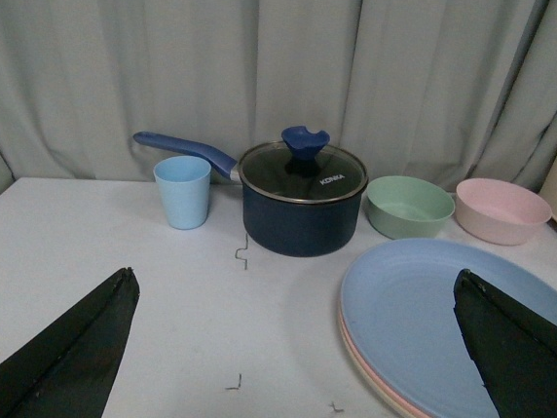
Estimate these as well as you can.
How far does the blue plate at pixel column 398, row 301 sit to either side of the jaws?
15.1cm to the right, roughly.
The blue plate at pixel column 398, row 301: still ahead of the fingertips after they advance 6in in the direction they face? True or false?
true
